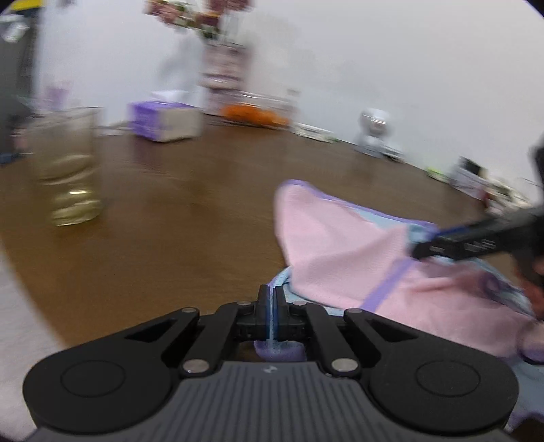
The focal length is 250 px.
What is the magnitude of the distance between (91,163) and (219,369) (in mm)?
274

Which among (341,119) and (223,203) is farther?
(341,119)

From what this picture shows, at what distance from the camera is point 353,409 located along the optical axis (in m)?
0.04

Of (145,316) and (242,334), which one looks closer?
(242,334)

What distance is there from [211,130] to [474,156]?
0.80 meters

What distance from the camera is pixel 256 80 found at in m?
0.79

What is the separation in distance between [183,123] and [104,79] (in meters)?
1.19

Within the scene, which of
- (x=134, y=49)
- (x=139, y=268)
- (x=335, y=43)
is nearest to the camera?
(x=139, y=268)

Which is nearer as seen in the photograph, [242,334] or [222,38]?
[242,334]

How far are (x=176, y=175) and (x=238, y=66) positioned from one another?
584 millimetres

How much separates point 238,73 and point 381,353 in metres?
0.88

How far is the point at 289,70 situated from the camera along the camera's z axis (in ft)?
2.38

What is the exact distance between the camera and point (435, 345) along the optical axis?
60 millimetres

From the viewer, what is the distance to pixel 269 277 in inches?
8.50

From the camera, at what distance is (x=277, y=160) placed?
474mm

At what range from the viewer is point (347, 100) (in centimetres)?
70.2

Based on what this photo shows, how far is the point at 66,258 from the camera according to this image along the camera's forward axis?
7.22 inches

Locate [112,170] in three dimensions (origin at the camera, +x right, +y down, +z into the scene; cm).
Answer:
(-25.3, -9.3, 34.3)

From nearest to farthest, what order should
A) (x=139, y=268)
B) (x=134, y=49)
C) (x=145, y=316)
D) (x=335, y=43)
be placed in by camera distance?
(x=145, y=316), (x=139, y=268), (x=335, y=43), (x=134, y=49)

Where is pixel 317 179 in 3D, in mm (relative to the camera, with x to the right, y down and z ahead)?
(80, -85, 426)

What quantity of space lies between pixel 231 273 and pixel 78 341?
0.14 meters

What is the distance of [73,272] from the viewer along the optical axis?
0.17 metres

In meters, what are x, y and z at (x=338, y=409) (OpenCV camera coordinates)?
(0.015, 0.040, 0.045)
